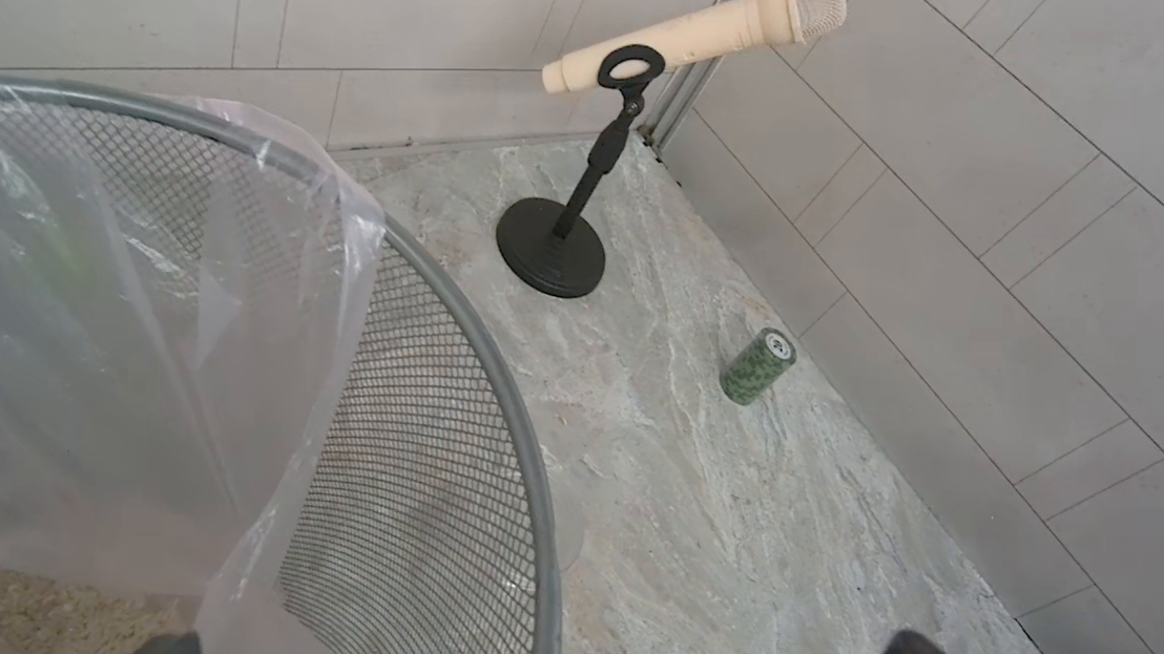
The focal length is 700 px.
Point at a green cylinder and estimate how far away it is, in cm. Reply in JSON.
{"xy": [760, 366], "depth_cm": 64.0}
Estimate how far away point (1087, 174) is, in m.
0.611
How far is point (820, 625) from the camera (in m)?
0.552
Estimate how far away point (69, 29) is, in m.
0.498
